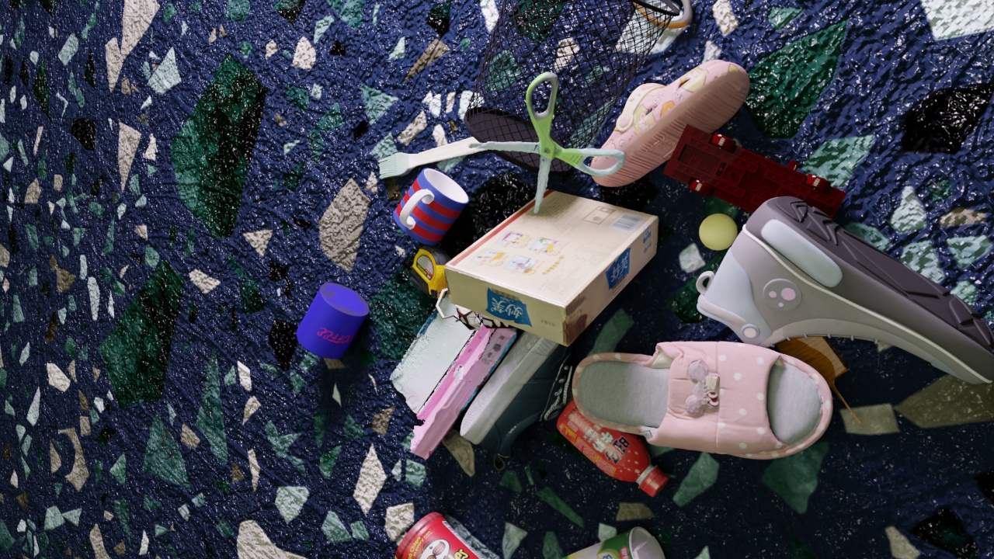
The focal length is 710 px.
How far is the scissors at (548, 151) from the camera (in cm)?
76.9
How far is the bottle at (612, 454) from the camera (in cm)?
83.3
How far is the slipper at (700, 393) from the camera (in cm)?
72.4
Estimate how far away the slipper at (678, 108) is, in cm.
78.9
